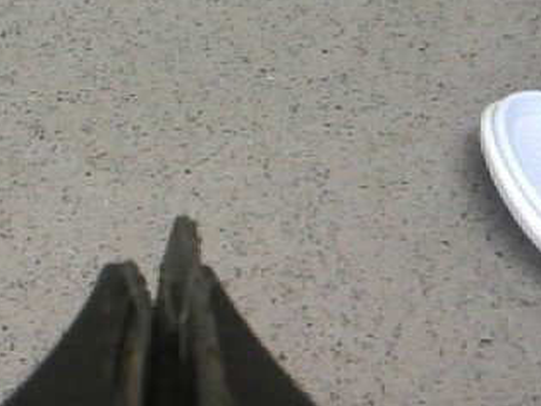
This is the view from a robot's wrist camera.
Weighing the spot at pixel <213, 339> against the spot at pixel <241, 79> for camera distance, the nearer is the spot at pixel <213, 339>.
From the camera's viewpoint, the farther of the spot at pixel <352, 64> and the spot at pixel <16, 179> is the spot at pixel <352, 64>.
A straight line from the spot at pixel <169, 92> to the spot at pixel <16, 179> would be 7.9 cm long.
